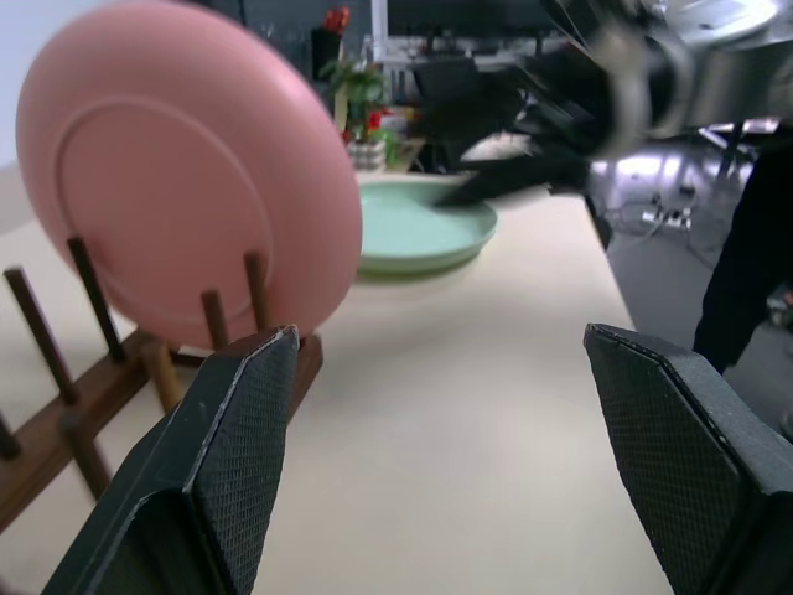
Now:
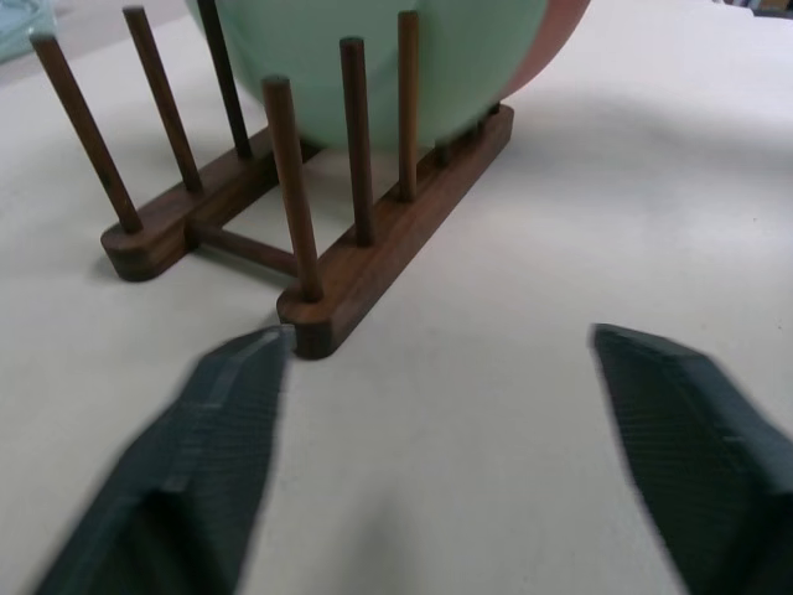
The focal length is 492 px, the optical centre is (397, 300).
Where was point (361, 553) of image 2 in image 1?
out of view
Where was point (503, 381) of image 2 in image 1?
out of view
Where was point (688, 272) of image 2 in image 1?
[496, 535]
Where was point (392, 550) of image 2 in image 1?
out of view
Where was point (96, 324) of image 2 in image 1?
out of view
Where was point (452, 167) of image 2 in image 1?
hidden
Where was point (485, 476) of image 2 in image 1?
out of view
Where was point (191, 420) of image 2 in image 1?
on the gripper
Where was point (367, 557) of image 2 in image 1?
out of view
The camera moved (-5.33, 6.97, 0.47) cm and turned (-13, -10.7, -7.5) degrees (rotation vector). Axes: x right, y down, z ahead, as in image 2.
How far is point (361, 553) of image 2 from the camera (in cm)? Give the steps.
Match in image 1: out of view, so can't triangulate
Depth ~ 12.8 cm
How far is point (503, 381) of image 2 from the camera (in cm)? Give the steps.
Match in image 1: out of view, so can't triangulate
Depth ~ 16.7 cm
